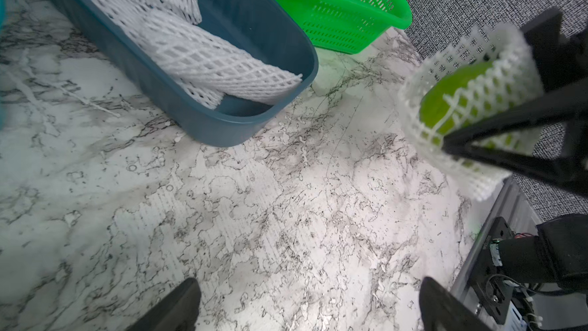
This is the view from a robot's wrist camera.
Operator: The dark blue tray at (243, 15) within 0.7 metres of the fingers' ends? Return a boolean.
Robot: true
